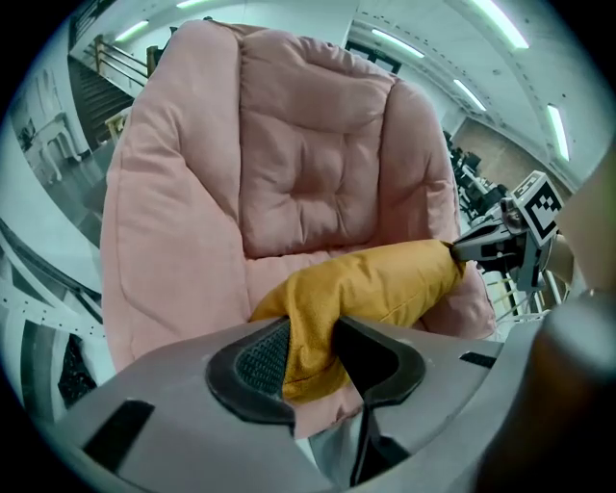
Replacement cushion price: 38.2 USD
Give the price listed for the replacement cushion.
38.2 USD

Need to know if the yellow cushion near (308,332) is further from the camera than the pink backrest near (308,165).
No.

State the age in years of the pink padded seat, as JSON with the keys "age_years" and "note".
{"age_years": null, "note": "can't tell the age from the photo"}

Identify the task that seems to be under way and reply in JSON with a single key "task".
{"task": "placing or adjusting a yellow cushion on a padded pink chair using two grippers"}

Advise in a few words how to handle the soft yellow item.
Grip both ends gently, without overstretching.

